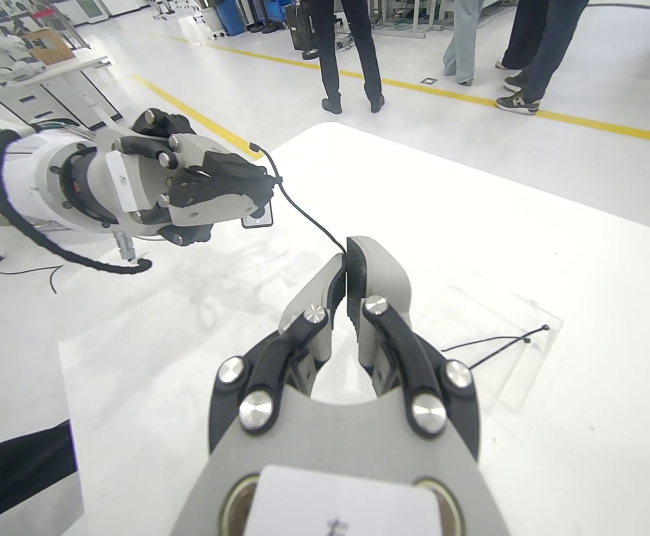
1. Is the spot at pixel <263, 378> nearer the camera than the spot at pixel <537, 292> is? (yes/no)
yes
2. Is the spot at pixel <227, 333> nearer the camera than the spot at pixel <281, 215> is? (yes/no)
yes
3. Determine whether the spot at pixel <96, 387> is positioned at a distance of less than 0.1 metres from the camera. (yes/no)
no
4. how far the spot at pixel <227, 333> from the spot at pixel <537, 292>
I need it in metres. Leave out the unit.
0.364
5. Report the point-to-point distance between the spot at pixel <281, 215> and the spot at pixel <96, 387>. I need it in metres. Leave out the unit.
0.305
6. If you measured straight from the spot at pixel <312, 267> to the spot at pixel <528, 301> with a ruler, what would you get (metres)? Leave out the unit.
0.259
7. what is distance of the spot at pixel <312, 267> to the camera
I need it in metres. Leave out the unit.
0.315
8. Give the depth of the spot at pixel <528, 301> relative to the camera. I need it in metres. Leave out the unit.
0.250
